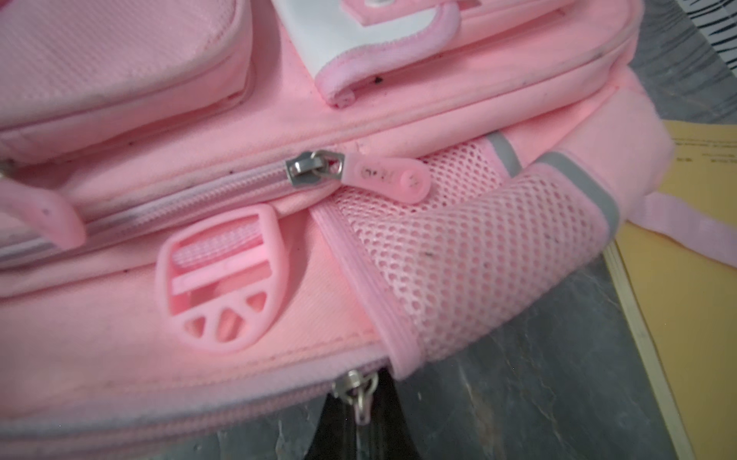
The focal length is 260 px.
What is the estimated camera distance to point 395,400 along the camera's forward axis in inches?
2.58

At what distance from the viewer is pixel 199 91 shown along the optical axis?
7.4cm

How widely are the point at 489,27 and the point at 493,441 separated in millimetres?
158

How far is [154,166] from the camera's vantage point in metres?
0.069

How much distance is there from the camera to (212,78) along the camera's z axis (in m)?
0.075

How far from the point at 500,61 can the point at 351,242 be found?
3.66 inches

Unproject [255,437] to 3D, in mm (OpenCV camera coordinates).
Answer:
(-39, 73, 96)

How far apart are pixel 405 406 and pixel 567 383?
7.9 centimetres

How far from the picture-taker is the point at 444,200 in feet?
0.281

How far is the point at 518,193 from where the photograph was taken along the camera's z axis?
3.16 inches

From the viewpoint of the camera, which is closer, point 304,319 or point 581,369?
point 304,319

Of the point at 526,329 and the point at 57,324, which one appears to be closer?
the point at 57,324

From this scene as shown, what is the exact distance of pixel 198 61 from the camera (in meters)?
0.071

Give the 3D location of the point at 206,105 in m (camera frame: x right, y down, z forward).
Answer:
(-0.046, -0.034, 0.077)

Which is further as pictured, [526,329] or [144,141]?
[526,329]

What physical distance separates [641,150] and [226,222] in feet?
0.491

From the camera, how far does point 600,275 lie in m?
0.141

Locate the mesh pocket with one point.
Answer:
(470, 255)
